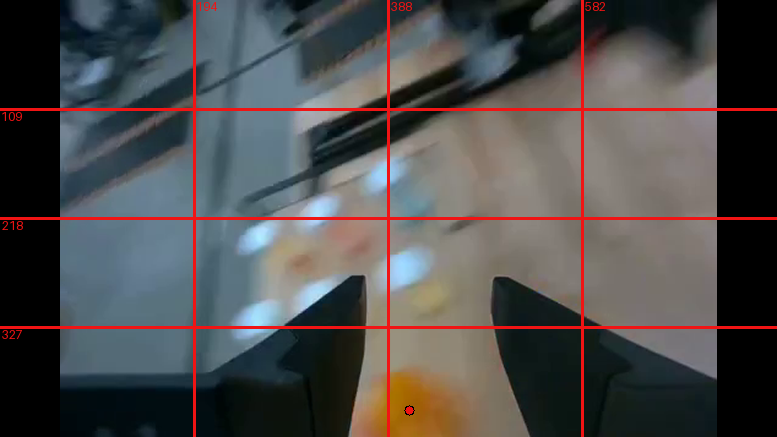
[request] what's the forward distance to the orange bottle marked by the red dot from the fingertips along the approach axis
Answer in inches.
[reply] 2.7 inches
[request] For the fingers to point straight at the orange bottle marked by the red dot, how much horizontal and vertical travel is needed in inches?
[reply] 0.1 inches to the left and 4.4 inches down
